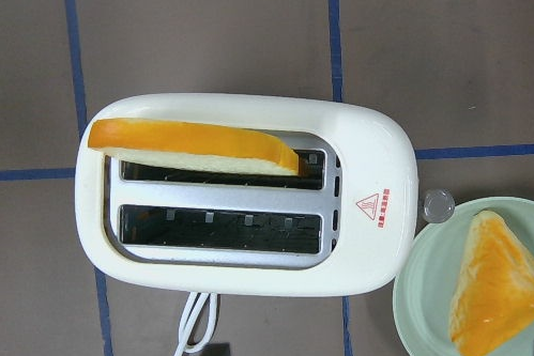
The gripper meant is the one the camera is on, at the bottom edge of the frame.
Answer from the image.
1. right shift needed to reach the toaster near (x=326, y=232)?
No
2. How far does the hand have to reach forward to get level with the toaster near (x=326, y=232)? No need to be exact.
Approximately 163 millimeters
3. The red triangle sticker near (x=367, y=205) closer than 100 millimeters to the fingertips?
No
